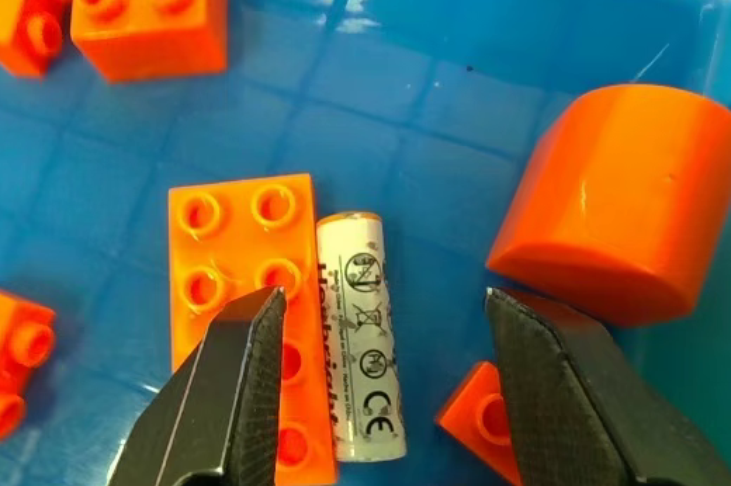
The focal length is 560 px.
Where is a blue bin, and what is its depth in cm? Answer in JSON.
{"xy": [408, 55], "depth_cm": 13.7}
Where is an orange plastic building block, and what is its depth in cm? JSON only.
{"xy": [613, 224], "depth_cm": 9.0}
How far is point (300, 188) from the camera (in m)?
0.12
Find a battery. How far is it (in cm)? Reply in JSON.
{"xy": [357, 327], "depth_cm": 11.3}
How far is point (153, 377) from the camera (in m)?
0.13
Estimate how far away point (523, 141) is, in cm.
12.8
